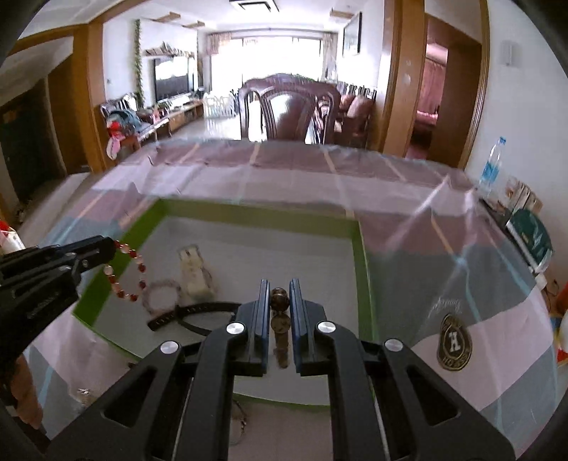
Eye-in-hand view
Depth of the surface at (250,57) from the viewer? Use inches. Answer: roughly 158.9 inches
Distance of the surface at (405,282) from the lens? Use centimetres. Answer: roughly 26.9 centimetres
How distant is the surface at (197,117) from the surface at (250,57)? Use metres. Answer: roughly 2.030 metres
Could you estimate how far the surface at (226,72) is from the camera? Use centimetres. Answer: roughly 425.7 centimetres
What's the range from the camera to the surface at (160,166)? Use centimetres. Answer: roughly 52.6 centimetres
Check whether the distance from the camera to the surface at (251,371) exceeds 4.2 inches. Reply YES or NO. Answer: NO
